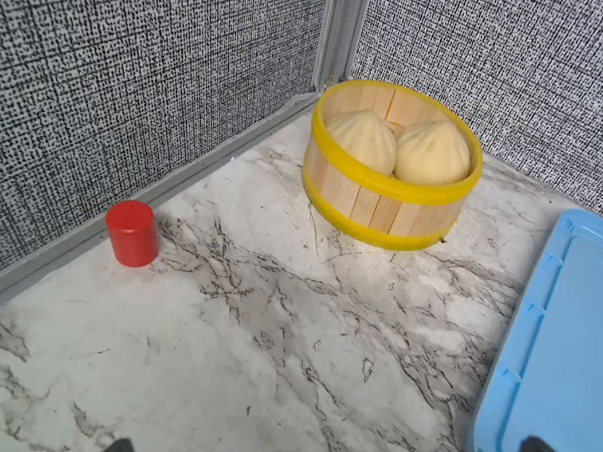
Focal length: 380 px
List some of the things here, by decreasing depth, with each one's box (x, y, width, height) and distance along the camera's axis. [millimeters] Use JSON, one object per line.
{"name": "white steamed bun", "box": [395, 120, 76, 65], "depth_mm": 341}
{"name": "white steamed bun", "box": [327, 110, 70, 64], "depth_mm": 325}
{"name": "yellow bamboo steamer basket", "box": [302, 80, 181, 170], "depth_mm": 320}
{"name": "red cylinder", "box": [105, 201, 53, 67], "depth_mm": 257}

